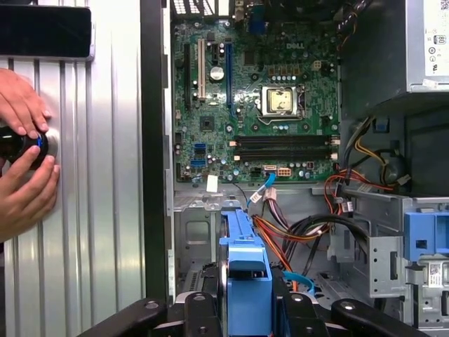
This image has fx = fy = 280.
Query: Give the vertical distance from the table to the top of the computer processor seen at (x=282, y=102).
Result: 0.7 inches
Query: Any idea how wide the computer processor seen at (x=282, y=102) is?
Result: 2.6 inches
